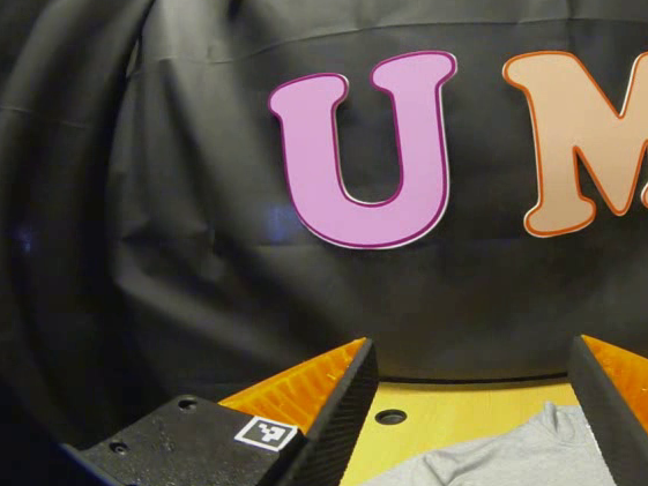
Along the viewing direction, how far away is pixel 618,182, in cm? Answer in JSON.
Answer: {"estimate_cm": 40.0}
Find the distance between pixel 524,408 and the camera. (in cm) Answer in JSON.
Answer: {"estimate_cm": 45.2}
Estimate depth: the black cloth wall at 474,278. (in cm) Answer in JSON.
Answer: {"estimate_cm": 52.5}
